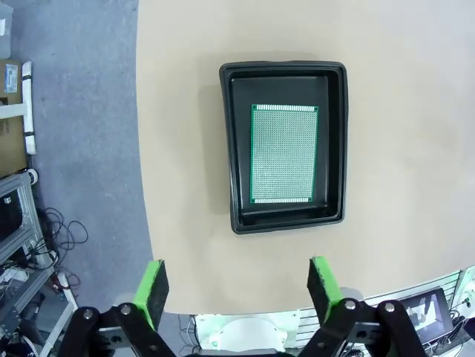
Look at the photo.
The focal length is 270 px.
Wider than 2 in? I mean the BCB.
yes
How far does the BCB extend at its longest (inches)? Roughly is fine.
5
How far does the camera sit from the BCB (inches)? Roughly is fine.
12
